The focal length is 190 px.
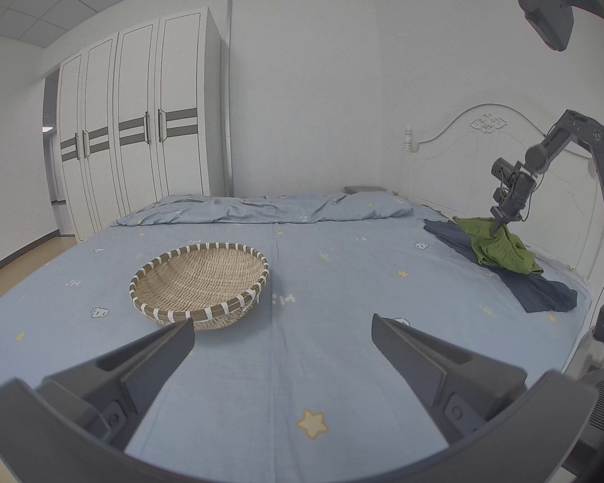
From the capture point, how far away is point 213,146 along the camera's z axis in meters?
1.31

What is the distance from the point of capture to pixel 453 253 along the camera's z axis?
60.6cm

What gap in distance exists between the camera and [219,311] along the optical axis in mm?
261

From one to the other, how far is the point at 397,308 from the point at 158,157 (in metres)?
1.61

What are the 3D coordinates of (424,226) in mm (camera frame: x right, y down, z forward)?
(569, -59, 829)

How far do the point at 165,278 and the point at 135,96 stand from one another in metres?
1.51

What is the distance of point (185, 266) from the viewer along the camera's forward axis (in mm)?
440

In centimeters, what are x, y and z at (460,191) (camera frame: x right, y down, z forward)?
(93.7, -27.2, 94.8)

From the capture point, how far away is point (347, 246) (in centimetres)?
65.9

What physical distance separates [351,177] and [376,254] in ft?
4.95

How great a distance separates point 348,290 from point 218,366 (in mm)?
309

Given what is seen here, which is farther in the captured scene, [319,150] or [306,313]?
[319,150]

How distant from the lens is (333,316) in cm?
36.9

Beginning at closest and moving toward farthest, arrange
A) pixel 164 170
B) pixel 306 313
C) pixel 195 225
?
pixel 306 313
pixel 195 225
pixel 164 170

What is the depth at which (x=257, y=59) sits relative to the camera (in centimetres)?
131.7

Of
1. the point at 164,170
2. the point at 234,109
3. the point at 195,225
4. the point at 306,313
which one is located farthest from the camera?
the point at 234,109

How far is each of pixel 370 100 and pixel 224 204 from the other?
5.898 ft

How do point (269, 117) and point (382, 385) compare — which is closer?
point (382, 385)

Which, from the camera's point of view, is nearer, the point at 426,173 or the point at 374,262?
the point at 374,262

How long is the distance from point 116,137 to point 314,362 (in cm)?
183.5

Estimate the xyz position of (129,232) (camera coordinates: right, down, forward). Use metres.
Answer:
(-0.793, -0.025, 0.695)

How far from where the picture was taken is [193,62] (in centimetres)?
87.5

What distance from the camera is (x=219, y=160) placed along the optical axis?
1493 millimetres
